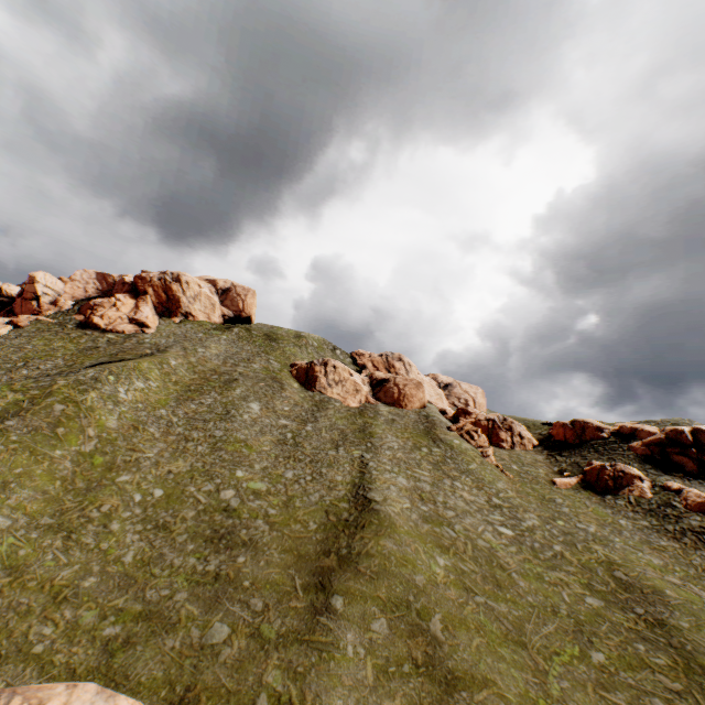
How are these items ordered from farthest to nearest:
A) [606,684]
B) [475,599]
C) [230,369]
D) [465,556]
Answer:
[230,369] → [465,556] → [475,599] → [606,684]

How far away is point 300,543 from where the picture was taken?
2602cm

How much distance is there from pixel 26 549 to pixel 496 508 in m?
37.2

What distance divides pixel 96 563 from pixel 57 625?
4260mm

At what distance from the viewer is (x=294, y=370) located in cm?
6494

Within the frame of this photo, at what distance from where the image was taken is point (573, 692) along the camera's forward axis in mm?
17750

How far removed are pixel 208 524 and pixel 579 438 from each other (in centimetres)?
5228

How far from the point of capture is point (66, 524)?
24.7 meters

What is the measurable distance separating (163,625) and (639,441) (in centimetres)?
5510

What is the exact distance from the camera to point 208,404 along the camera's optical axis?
46.2m

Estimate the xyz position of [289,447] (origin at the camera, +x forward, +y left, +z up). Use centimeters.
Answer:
(4059, 729, -1097)

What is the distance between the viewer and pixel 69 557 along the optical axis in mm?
22500

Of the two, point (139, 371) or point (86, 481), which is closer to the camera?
point (86, 481)

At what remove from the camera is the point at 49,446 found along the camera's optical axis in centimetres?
3009

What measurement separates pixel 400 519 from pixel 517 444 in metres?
32.8

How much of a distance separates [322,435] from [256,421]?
8.67 metres

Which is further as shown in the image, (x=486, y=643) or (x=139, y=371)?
(x=139, y=371)

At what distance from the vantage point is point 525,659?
1916 centimetres

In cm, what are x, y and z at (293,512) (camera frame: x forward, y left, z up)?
(2955, 494, -1343)

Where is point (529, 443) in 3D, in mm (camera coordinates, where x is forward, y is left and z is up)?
(54844, -27508, -14139)

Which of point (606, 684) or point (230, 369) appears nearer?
point (606, 684)

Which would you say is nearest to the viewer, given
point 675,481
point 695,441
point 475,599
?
point 475,599

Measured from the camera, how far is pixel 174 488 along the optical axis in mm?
30859
